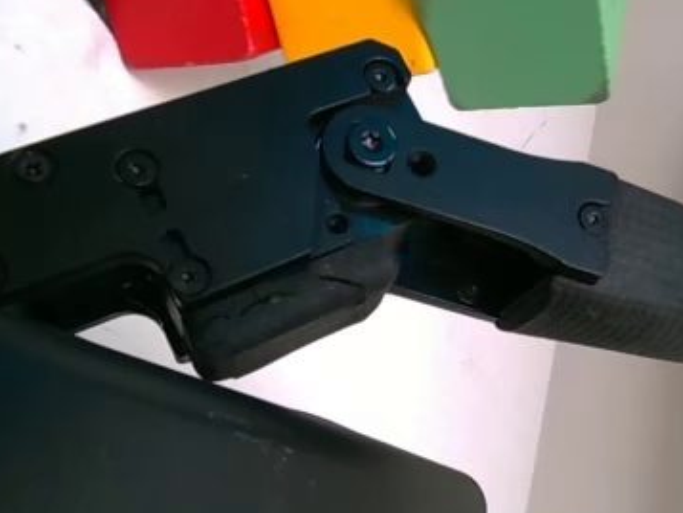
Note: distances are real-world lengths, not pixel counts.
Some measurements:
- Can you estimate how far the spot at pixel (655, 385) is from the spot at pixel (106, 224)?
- Around 36.1 in, point to point.
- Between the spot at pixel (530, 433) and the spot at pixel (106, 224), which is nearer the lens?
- It looks like the spot at pixel (106, 224) is nearer.
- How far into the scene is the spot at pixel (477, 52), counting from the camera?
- Roughly 8.0 in.
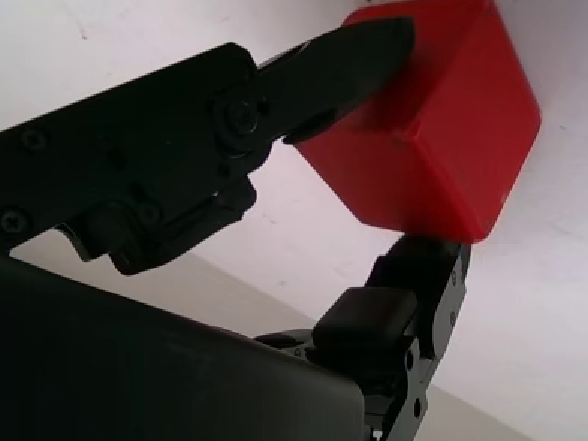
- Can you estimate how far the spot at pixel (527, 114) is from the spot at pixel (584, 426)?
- Around 16.4 in, point to point.
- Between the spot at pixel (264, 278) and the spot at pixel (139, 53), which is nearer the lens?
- It looks like the spot at pixel (139, 53) is nearer.
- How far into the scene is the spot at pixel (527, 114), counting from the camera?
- Roughly 6.4 in.
